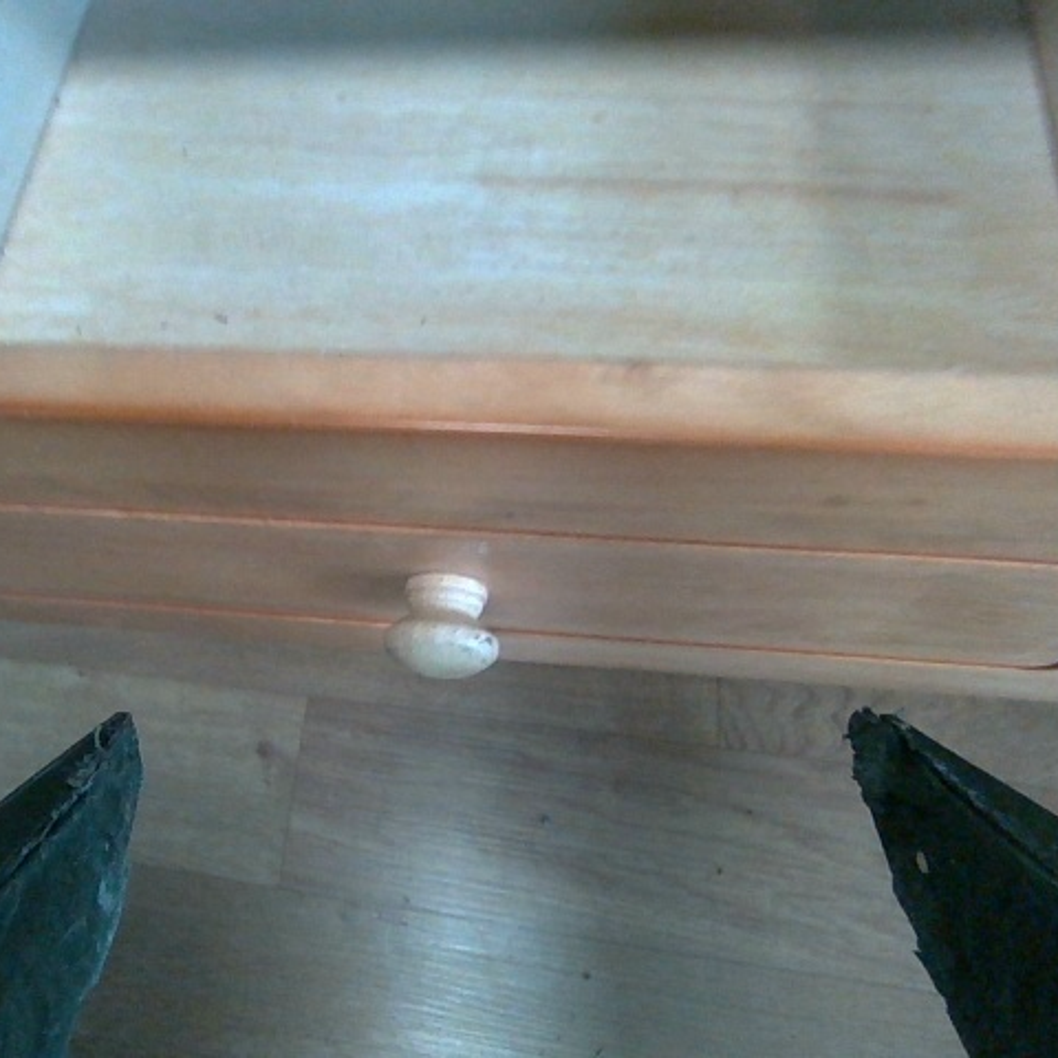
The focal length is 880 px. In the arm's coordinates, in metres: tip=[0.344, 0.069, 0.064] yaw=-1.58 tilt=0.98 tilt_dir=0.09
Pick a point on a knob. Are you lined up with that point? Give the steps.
Knob: at (439, 640)
Spot straight below the gripper: (531, 915)
Offset right in the picture: about -0.013 m
Offset up in the picture: about 0.038 m
Picture right, in the arm's axes = (cos(yaw), sin(yaw)) = (cos(-1.58), sin(-1.58)) = (-0.009, -1.000)
Picture up, in the arm's axes = (-sin(yaw), cos(yaw)) = (1.000, -0.009)
Move = offset right * picture right + offset up * picture up = -0.013 * (-0.009, -1.000) + 0.038 * (1.000, -0.009) = (0.038, 0.013) m
Target = tip + move = (0.344, 0.069) + (0.038, 0.013) = (0.382, 0.082) m
Distance to move = sqrt(0.038^2 + 0.013^2) = 0.040 m
Lined up (within 0.02 m)? 0.040 >= 0.02, so no
